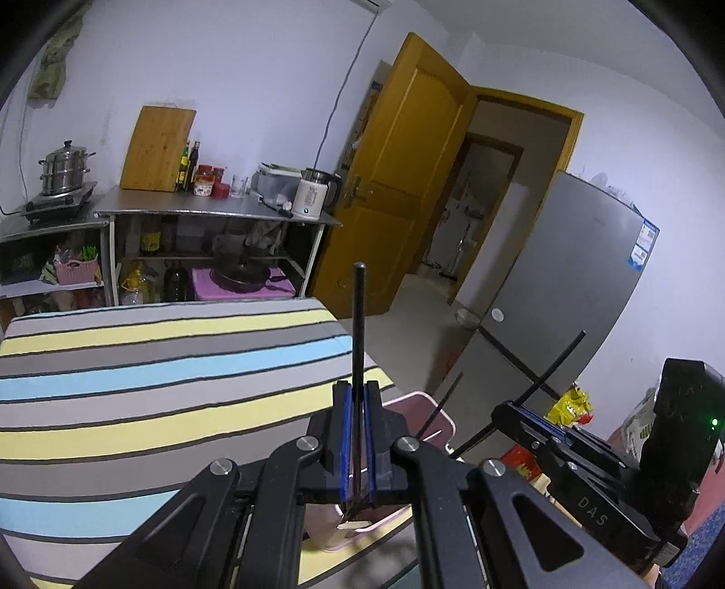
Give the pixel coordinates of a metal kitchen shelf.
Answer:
[217, 213]

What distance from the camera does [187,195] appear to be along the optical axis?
106.2 centimetres

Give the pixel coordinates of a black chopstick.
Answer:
[358,325]

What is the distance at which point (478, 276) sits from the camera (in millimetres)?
2853

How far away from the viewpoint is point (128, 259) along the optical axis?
1.019 m

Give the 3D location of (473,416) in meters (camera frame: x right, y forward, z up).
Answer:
(0.538, 1.168, -0.471)

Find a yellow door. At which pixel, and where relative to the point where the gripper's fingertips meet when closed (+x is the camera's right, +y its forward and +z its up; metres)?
[398, 181], offset (0.243, 1.425, 0.857)

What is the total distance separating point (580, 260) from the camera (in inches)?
30.61

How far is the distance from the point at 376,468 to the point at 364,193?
5.171 feet

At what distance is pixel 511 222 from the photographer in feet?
8.056

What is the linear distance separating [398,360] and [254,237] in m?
1.182

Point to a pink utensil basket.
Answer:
(437, 421)

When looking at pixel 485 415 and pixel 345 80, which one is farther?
pixel 345 80

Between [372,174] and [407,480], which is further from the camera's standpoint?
[372,174]

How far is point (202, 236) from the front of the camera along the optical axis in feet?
4.206

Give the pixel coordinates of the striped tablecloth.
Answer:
(159,362)

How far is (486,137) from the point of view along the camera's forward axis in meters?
2.430

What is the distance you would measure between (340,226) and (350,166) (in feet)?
1.166

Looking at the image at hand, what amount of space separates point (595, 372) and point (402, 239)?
157.0 cm

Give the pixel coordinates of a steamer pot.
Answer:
[64,168]

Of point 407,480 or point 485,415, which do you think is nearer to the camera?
point 407,480

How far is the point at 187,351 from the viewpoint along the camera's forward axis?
0.395 metres

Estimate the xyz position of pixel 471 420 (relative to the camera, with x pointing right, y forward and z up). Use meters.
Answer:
(0.532, 1.177, -0.492)
